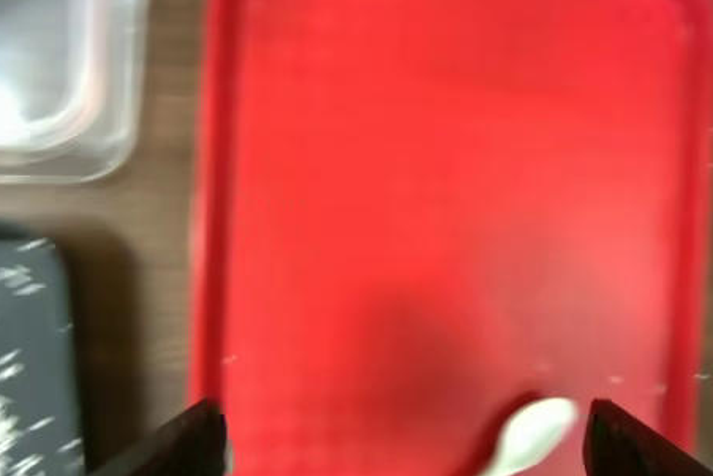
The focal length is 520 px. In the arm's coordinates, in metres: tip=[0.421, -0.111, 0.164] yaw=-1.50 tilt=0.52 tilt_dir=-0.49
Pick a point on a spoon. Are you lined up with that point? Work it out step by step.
Spoon: at (520, 443)
Going straight down, the gripper lands at: (308, 303)
Error right in the image ≈ 0.119 m
Error up in the image ≈ -0.082 m
Image right, in the arm's axes = (cos(yaw), sin(yaw)) = (cos(-1.50), sin(-1.50)) = (0.071, -0.997)
Image up, in the arm's axes = (-sin(yaw), cos(yaw)) = (0.997, 0.071)
Move = error right × image right + error up × image up = 0.119 × (0.071, -0.997) + (-0.082) × (0.997, 0.071) = (-0.073, -0.124) m
New position = tip + move = (0.421, -0.111) + (-0.073, -0.124) = (0.348, -0.235) m
Distance to move = √((-0.073)² + (-0.124)²) = 0.144 m
Lined up (within 0.02 m)? 0.144 ≥ 0.02, so no
